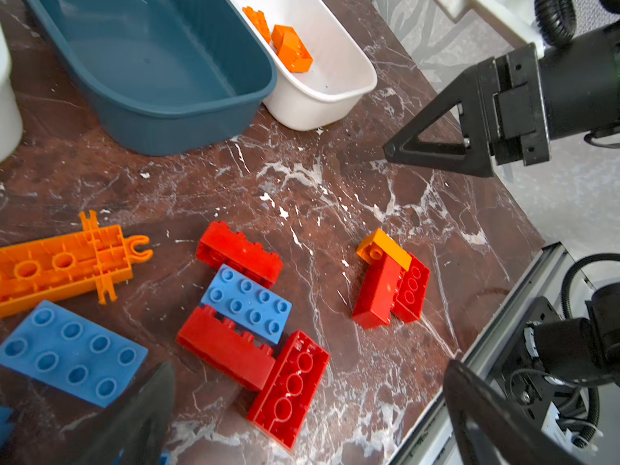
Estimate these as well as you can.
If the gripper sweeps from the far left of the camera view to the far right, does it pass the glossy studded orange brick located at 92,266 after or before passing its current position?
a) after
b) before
b
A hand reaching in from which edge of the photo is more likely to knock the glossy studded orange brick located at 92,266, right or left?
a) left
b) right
a
